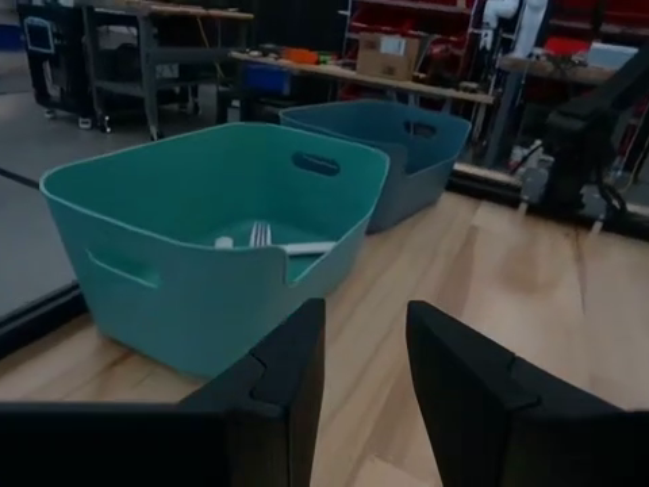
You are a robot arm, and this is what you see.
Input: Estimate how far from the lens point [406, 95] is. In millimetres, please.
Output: Roughly 2836 millimetres.
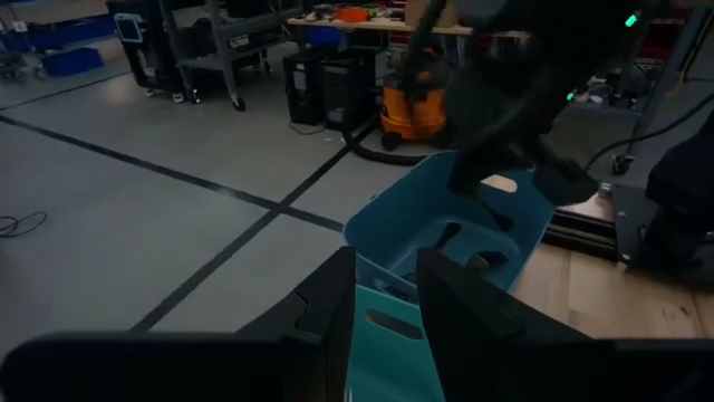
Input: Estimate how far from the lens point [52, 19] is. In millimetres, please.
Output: Roughly 4370 millimetres.
